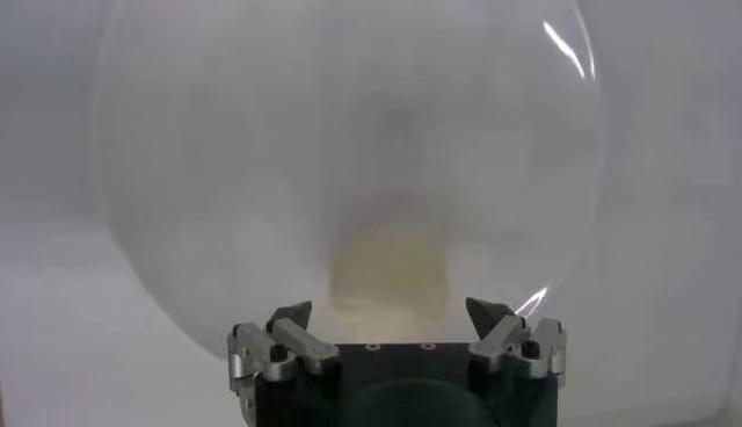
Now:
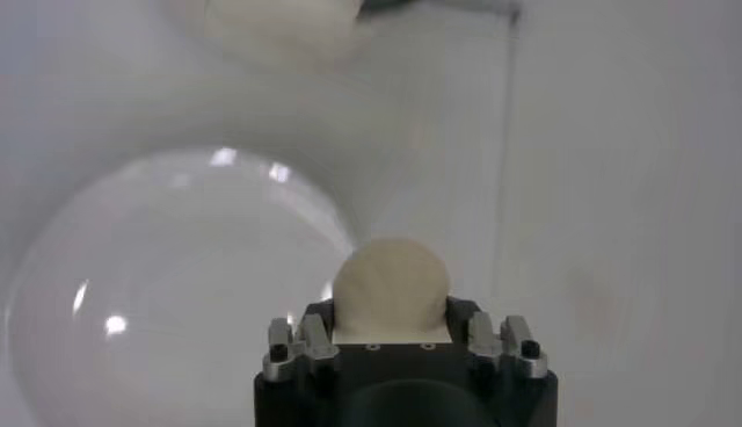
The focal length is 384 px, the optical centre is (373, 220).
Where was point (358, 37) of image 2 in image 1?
out of view
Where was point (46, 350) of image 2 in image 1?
[147, 200]
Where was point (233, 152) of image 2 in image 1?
out of view
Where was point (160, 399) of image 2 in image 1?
[302, 288]
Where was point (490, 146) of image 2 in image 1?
out of view
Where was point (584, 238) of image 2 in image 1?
out of view
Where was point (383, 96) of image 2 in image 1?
out of view
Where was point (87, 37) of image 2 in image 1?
out of view
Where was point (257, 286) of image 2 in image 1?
[434, 124]
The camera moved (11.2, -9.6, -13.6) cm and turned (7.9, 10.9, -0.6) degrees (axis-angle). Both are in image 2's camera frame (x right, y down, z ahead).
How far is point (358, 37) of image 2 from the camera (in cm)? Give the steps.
Same point in image 1: out of view, so can't triangulate
Depth by eye ≈ 43.6 cm
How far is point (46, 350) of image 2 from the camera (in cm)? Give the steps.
Same point in image 1: (147, 200)
Lens distortion: small
Without the rotation = (147, 200) rotated by (-7.9, -10.9, 0.6) degrees = (34, 251)
Disparity in y = 251 − 350 = -99 px
Pixels from centre = 251 − 220 = 31 px
Depth = (focal length × move down − pixels from centre × move ahead) / disparity = (384 × (-9.6) − 31 × (-13.6)) / (-99) = (-3686.4 − (-421.6)) / (-99) = -3264.8 / (-99) = 33.0 cm
